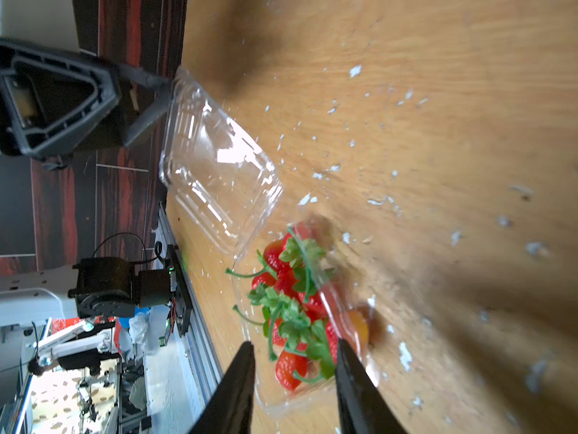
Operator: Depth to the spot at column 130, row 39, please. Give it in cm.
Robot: around 54 cm
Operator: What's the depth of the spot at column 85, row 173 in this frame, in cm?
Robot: around 59 cm
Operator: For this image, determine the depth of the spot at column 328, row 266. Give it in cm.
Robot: around 15 cm
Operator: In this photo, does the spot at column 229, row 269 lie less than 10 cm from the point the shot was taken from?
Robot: no
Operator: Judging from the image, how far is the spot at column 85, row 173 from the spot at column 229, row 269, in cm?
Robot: around 57 cm
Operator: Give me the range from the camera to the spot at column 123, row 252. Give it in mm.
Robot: around 717 mm
